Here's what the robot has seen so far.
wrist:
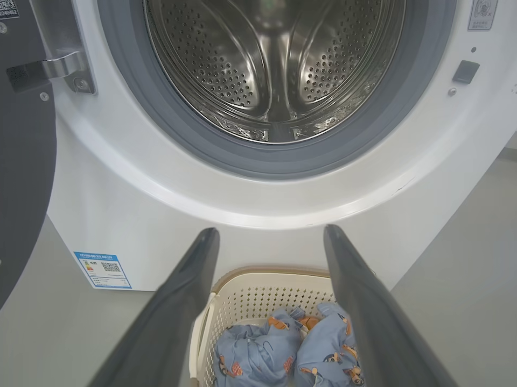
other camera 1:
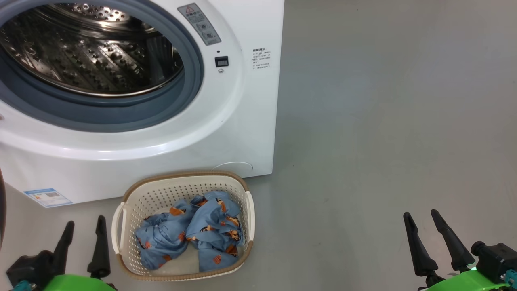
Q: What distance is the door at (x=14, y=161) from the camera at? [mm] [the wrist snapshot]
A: 218
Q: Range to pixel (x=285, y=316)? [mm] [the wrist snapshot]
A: 446
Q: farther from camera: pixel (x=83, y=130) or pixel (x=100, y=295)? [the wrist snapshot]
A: pixel (x=100, y=295)
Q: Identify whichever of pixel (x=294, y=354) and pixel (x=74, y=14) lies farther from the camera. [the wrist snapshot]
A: pixel (x=294, y=354)
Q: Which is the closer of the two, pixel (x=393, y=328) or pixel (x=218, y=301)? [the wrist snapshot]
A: pixel (x=393, y=328)
